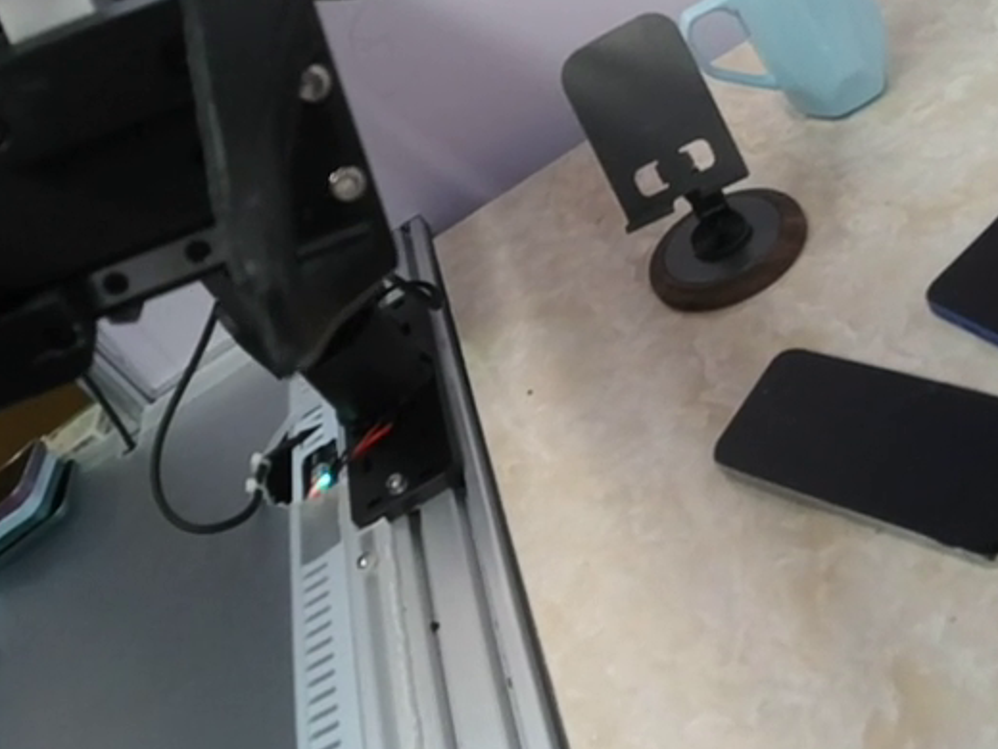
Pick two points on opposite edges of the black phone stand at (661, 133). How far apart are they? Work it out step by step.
Real size ~ 15.4 cm
Endpoints: (606, 35), (752, 294)
Size in pixels = sqrt((752 - 606)**2 + (294 - 35)**2) = 297 px
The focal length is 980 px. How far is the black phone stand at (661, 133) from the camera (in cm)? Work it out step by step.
Depth = focal length * real size / size in pixels = 980 * 15.4 / 297 = 50.8 cm
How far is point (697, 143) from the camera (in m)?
0.499
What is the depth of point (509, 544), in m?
0.481
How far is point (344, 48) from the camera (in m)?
0.702
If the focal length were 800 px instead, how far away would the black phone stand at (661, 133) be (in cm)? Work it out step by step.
Depth = focal length * real size / size in pixels = 800 * 15.4 / 297 = 41.5 cm
